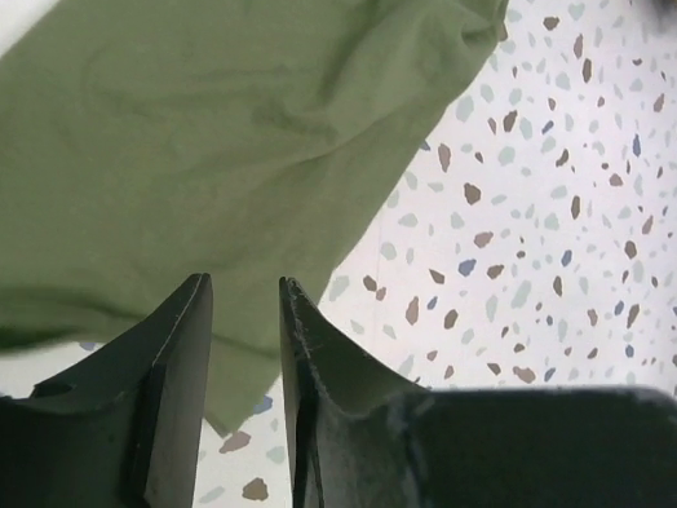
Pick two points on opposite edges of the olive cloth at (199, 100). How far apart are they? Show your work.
Real span ≈ 22.7 cm
Edge pixels: (56, 5), (373, 215)
Span in the image = sqrt((373 - 56)^2 + (215 - 5)^2) = 380 px
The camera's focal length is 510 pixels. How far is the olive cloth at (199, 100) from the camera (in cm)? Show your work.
Distance from the camera = focal length * real span / span in the image = 510 * 22.7 / 380 = 30.5 cm
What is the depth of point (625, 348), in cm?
49.2
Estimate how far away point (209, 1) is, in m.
0.285
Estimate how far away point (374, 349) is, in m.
0.355
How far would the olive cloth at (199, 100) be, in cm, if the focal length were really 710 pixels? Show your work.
Distance from the camera = focal length * real span / span in the image = 710 * 22.7 / 380 = 42.4 cm
